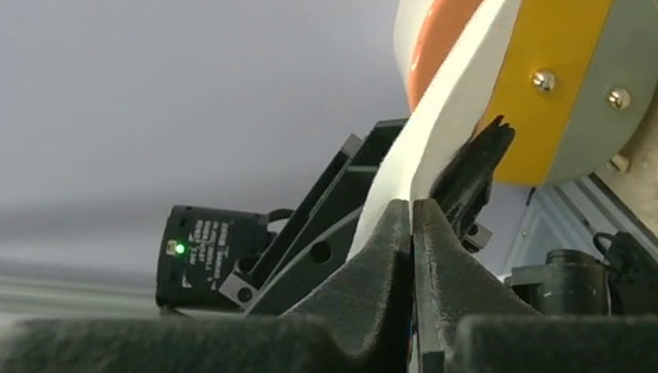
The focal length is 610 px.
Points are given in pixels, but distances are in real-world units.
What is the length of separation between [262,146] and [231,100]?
2.62 inches

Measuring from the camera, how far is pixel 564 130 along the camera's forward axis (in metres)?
0.55

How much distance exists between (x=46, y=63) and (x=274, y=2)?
24.4 cm

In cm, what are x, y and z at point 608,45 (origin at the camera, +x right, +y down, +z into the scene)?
(25.2, -12.7, 51.0)

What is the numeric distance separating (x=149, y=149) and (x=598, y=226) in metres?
0.51

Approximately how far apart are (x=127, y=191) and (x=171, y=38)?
0.20 meters

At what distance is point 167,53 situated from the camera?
671 mm

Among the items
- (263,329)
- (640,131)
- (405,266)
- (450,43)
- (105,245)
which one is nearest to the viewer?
(263,329)

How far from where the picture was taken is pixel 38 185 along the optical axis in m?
0.74

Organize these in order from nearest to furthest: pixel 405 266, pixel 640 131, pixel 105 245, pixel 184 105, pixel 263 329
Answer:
pixel 263 329 → pixel 405 266 → pixel 640 131 → pixel 184 105 → pixel 105 245

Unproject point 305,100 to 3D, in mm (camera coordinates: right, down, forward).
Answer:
(-26, -100, 708)

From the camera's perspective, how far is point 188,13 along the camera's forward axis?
0.65 metres

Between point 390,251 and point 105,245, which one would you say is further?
point 105,245

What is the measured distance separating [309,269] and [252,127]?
0.50m

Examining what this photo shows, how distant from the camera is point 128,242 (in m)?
0.79

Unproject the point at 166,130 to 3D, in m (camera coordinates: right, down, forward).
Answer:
(-0.181, -0.065, 0.715)

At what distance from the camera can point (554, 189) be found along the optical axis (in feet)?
2.41

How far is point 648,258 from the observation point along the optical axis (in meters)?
0.53

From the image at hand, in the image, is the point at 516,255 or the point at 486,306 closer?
the point at 486,306

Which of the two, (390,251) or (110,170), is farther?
(110,170)

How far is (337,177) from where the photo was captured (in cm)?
25.8

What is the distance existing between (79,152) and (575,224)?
0.57 metres

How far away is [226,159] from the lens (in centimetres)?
73.9
